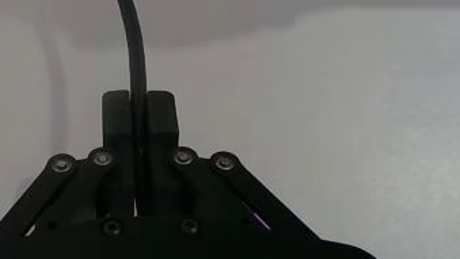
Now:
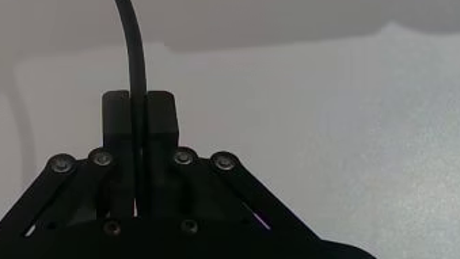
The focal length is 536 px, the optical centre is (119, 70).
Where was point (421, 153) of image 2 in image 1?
out of view
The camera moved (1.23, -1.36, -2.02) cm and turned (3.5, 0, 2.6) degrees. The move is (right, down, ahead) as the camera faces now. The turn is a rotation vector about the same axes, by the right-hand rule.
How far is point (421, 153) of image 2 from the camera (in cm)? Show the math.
In image 1: out of view, so can't triangulate
Depth ~ 23.3 cm
